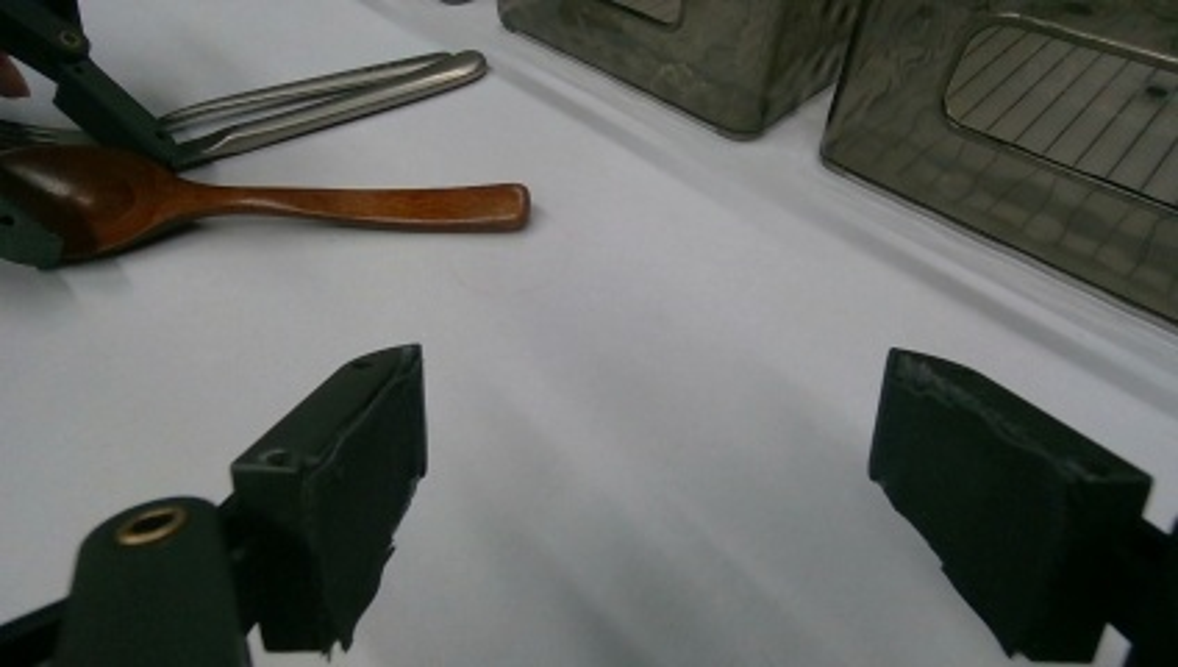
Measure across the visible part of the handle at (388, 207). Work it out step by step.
True span ≈ 10.9 cm
Endpoints: (201, 207), (529, 207)
Span in the image = 529 - 201 = 328 px
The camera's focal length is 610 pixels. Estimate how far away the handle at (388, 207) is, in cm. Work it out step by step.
Distance from the camera = focal length * true span / span in the image = 610 * 10.9 / 328 = 20.3 cm
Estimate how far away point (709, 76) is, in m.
0.216
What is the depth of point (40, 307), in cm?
18.4
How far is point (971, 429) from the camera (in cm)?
7.7
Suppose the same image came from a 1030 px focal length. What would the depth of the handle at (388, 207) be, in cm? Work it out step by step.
Distance from the camera = focal length * true span / span in the image = 1030 * 10.9 / 328 = 34.2 cm
